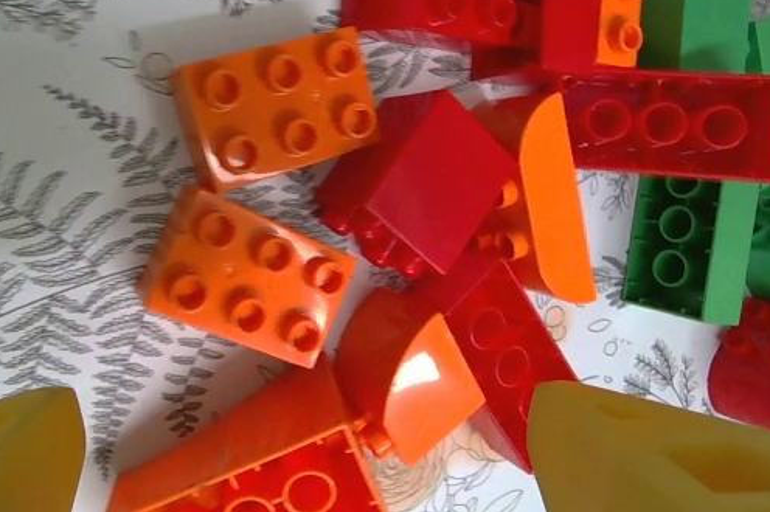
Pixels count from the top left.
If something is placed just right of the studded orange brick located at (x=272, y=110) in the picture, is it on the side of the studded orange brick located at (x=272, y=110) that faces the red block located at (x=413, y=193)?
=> yes
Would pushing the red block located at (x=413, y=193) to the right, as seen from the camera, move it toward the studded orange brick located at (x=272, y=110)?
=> no
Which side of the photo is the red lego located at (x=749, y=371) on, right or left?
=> right
